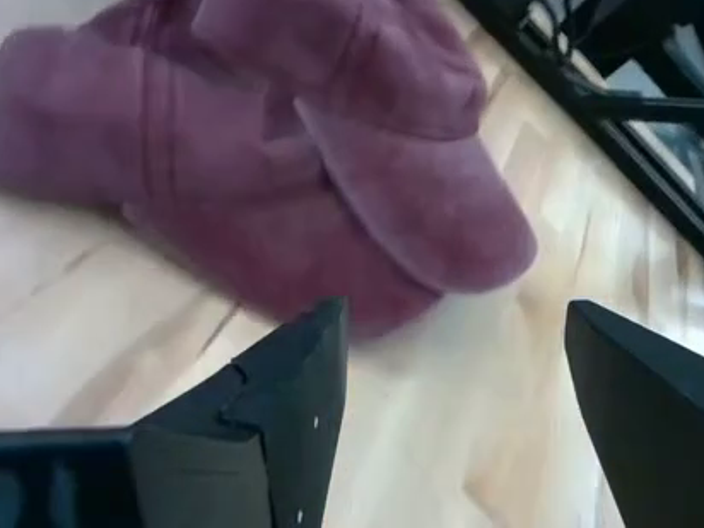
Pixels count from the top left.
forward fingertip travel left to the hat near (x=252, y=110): 12.3 cm.
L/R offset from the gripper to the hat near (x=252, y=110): Left by 7.5 cm.
